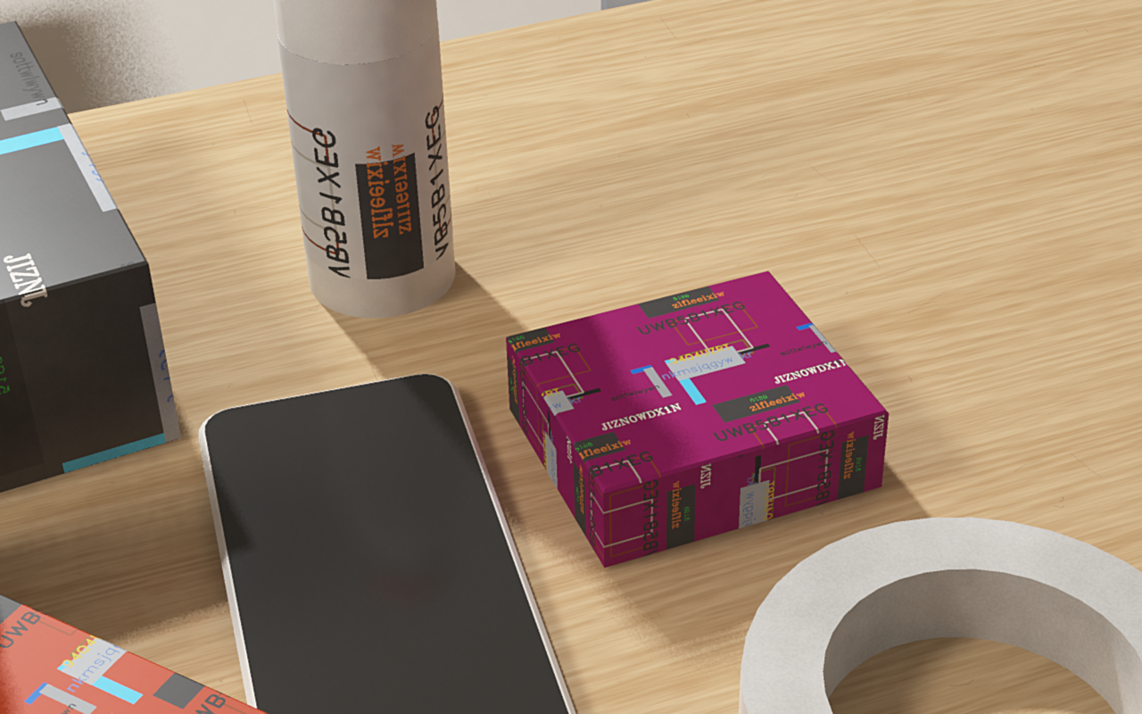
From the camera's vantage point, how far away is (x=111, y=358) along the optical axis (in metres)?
0.540

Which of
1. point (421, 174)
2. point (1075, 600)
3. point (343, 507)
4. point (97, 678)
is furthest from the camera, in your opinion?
point (421, 174)

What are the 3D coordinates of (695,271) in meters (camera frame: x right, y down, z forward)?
(0.040, -0.028, 0.629)

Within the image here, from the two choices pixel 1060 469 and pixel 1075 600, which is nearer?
pixel 1075 600

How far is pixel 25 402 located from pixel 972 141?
0.343 meters

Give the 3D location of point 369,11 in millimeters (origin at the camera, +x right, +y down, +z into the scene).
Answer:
(-57, -98, 549)

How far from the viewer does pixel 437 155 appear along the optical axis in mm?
593

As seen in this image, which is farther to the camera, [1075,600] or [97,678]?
[1075,600]

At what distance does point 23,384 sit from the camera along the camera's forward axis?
1.747 feet

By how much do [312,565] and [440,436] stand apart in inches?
2.39

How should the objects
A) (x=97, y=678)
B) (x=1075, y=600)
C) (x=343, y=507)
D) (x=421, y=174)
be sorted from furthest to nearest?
(x=421, y=174) > (x=343, y=507) > (x=1075, y=600) > (x=97, y=678)

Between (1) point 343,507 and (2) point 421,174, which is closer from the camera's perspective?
(1) point 343,507

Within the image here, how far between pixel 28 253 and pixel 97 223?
0.85 inches

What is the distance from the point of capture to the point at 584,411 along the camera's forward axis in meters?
0.528

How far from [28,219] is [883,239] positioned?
0.897ft

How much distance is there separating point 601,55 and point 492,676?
33.2 cm

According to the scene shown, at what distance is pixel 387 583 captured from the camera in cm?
50.5

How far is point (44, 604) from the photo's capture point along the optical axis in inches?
20.22

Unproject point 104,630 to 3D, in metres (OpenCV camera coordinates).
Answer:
(-0.122, 0.071, 0.505)

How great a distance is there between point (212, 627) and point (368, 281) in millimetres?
140

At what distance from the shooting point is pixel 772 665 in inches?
18.03

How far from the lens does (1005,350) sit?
1.944 feet

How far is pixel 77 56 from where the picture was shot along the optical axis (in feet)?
6.913
